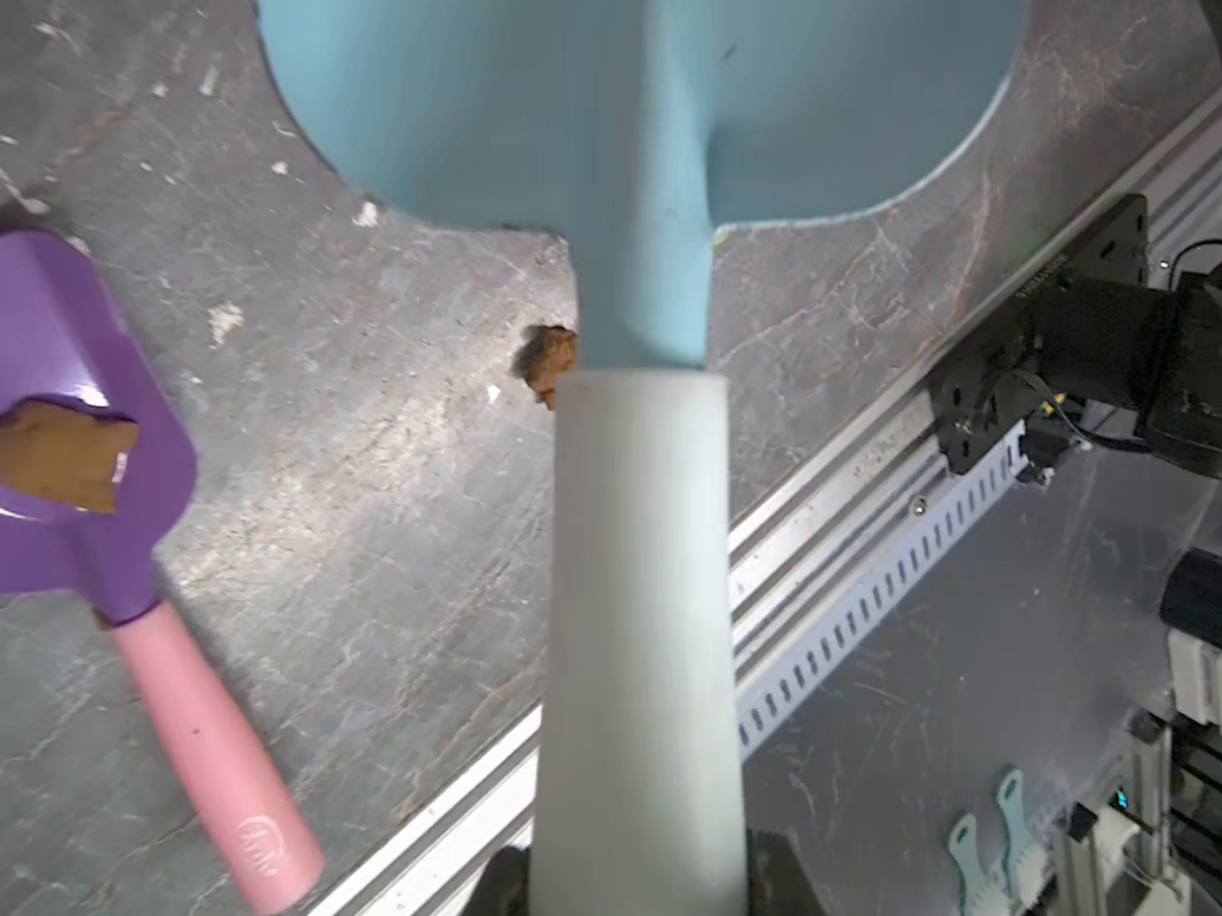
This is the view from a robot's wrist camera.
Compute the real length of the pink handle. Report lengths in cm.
9.6

